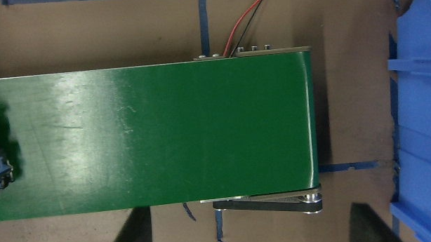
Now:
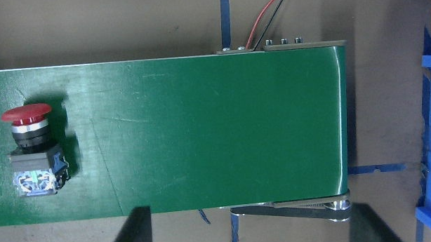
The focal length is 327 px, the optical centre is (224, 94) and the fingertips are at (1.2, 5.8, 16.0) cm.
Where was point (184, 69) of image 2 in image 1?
[165, 75]
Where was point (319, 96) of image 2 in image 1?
[288, 97]
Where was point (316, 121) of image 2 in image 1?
[287, 120]
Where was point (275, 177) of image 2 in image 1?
[251, 172]
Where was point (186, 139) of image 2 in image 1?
[168, 138]
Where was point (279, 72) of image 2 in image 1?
[251, 76]
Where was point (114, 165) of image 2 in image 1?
[101, 163]
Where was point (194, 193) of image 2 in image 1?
[177, 187]
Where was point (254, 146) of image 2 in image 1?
[231, 143]
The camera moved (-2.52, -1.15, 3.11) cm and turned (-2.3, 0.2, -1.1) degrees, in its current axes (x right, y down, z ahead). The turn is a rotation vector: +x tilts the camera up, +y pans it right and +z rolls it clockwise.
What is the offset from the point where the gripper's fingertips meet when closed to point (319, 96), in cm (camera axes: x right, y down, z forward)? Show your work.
Same point in image 1: (288, 97)
Lens distortion: small
Without the rotation = (288, 97) rotated by (2.3, -0.2, 1.1) degrees = (287, 85)
Parallax in x = 287 - 319 = -32 px
Pixels from centre = 287 - 224 = 63 px
Depth = (focal length * move right - pixels from centre * move ahead) / parallax = (327 * (-2.52) - 63 * 3.11) / (-32) = (-824.04 - 195.93) / (-32) = -1019.97 / (-32) = 31.9 cm
Right of the camera = (x - centre x) * depth / focal length = (319 - 224) * 31.9 / 327 = 9.3 cm
Down from the camera = (y - centre y) * depth / focal length = (96 - 94) * 31.9 / 327 = 0.2 cm
From the fingertips = (right, down, depth) - fingertips = (9.3, 0.2, 31.9) - (1.2, 5.8, 16.0) = (8.1, -5.6, 15.9) cm
Between the fingers? no
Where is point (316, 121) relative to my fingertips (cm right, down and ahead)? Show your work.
Same point in image 1: (287, 120)
Lens distortion: small
Without the rotation = (287, 120) rotated by (2.3, -0.2, 1.1) degrees = (285, 108)
Parallax in x = 285 - 316 = -31 px
Pixels from centre = 285 - 224 = 61 px
Depth = (focal length * move right - pixels from centre * move ahead) / parallax = (327 * (-2.52) - 61 * 3.11) / (-31) = (-824.04 - 189.71) / (-31) = -1013.75 / (-31) = 32.7 cm
Right of the camera = (x - centre x) * depth / focal length = (316 - 224) * 32.7 / 327 = 9.2 cm
Down from the camera = (y - centre y) * depth / focal length = (121 - 94) * 32.7 / 327 = 2.7 cm
From the fingertips = (right, down, depth) - fingertips = (9.2, 2.7, 32.7) - (1.2, 5.8, 16.0) = (8.0, -3.1, 16.7) cm
Between the fingers? no
